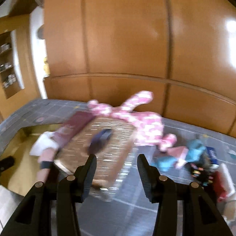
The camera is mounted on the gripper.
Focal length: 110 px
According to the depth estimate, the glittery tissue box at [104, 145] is 20cm from the camera.
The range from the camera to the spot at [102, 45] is 43cm.
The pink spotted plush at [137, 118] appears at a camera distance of 27cm.
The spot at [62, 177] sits 24cm from the camera.
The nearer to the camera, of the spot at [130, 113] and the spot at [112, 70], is the spot at [130, 113].
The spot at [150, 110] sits 50cm from the camera.
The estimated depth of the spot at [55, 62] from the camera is 59cm.
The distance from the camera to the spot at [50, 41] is 50cm.
